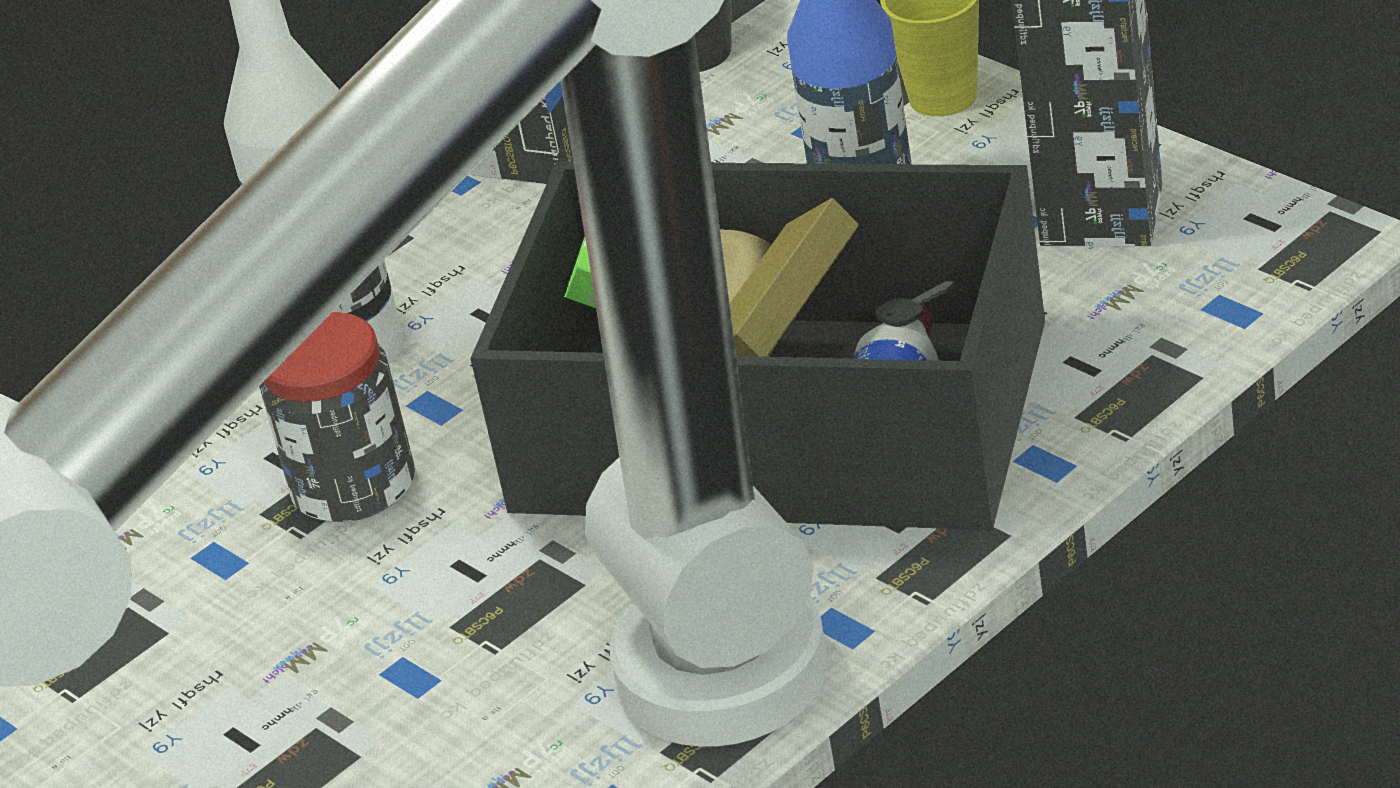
From the camera's point of view, which is nearer: the point at (1157, 32) or the cup @ (937, 52)? the cup @ (937, 52)
Which of the point at (193, 266) and the jar @ (339, 423) is at the front, depth-wise? the point at (193, 266)
What's the range from the camera to the block @ (788, 277) in feet? 7.2 ft
What is the distance between the camera and the key @ (908, 308) in feet? 7.3 ft
Give me the depth of the point at (629, 618). I need it in feet. 6.8 ft
